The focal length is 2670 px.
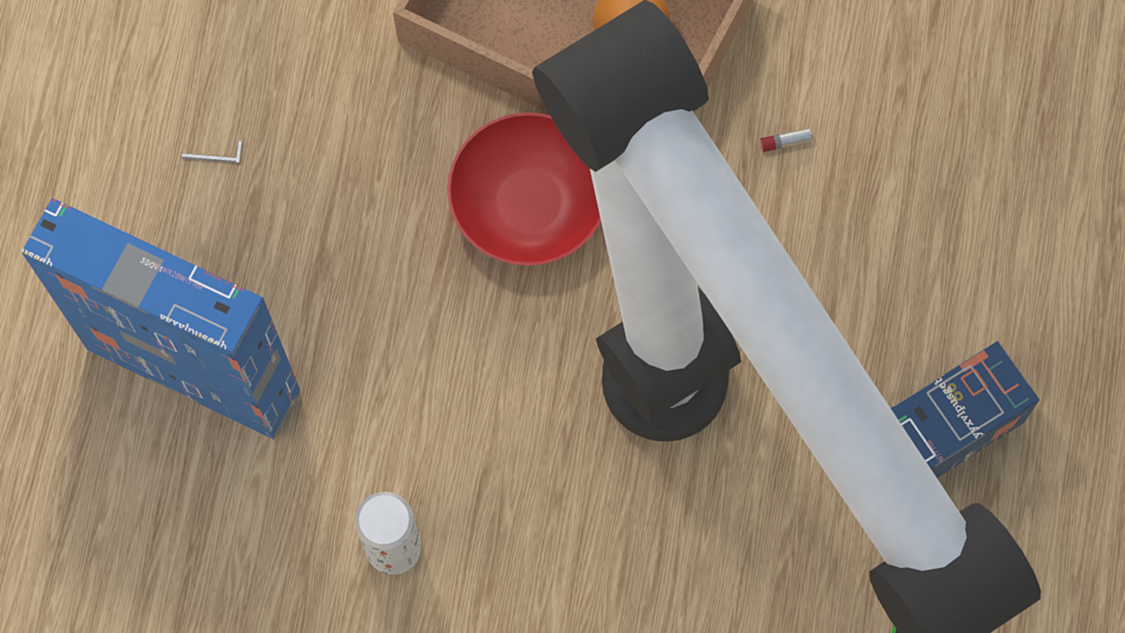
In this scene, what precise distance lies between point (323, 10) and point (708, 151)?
0.776 m

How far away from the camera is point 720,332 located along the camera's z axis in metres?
2.433

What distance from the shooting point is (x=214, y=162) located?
264.5 cm

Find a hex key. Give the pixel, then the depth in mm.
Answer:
[218, 158], 2641 mm

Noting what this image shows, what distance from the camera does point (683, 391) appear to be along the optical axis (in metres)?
2.445

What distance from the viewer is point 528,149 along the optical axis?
2636mm

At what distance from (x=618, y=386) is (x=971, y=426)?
0.335m

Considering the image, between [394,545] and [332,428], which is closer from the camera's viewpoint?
[394,545]

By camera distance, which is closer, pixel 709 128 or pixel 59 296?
pixel 59 296

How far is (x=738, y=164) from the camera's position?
8.666ft

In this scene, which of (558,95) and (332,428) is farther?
(332,428)

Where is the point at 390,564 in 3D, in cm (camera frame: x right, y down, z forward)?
(-15.9, 23.0, 247.5)

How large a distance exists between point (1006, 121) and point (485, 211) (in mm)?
526

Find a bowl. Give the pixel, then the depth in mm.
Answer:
[522,191], 2631 mm

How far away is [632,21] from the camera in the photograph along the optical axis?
2.006 m

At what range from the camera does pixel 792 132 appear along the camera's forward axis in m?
2.637

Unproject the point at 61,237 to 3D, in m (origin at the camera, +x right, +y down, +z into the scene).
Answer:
(-0.430, -0.068, 2.287)

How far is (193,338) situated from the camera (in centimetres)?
228.2

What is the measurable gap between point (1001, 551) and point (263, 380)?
0.708 meters
